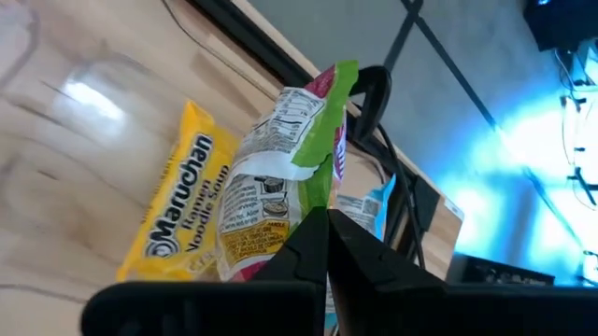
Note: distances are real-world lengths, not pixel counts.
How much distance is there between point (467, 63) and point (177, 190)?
2451 mm

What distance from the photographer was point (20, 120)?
0.210 metres

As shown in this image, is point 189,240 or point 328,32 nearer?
point 189,240

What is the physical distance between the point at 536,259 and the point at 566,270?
722mm

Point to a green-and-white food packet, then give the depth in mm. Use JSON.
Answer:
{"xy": [279, 202], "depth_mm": 115}

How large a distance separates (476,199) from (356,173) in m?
2.217

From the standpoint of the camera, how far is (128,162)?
247mm

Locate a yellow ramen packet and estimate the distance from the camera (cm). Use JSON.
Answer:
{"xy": [173, 219], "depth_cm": 20.7}

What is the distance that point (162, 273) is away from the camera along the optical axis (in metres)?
0.208

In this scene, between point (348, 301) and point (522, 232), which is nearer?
point (348, 301)

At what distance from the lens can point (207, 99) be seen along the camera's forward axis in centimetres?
28.3

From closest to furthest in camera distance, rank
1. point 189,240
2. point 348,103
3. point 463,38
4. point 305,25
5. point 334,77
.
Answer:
point 334,77, point 189,240, point 348,103, point 305,25, point 463,38

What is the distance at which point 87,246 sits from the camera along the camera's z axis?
0.761 ft

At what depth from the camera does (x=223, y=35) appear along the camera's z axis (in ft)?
0.951

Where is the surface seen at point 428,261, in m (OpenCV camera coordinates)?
(0.203, 0.144, 0.470)

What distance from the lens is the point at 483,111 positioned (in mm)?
2270

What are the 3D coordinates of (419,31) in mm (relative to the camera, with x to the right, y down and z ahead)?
(736, -843, 1836)

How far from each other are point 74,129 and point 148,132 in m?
0.051

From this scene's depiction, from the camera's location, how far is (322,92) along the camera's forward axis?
0.451 ft
